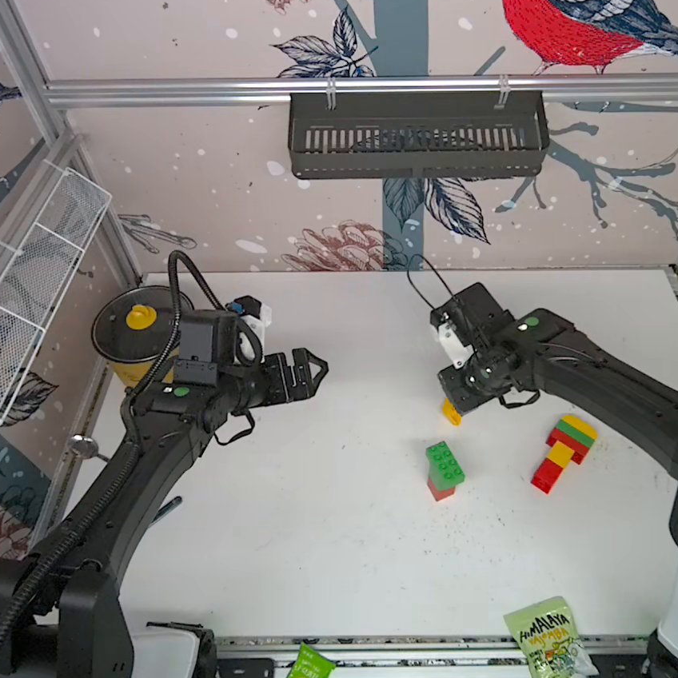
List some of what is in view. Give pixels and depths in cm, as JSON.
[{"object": "red long lego brick", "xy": [579, 450], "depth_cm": 93.9}, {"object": "green square lego brick", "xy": [443, 480], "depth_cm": 84.7}, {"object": "green long lego brick", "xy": [584, 439], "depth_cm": 95.5}, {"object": "yellow square lego brick", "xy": [560, 452], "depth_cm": 94.8}, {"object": "white wire mesh basket", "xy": [22, 286], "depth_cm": 91.9}, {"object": "large green snack bag", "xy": [546, 632], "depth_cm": 78.3}]
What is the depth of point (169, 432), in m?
0.556
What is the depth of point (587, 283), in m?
1.252
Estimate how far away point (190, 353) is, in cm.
64.9
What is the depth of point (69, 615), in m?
0.405
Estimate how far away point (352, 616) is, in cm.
80.7
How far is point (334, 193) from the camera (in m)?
1.142
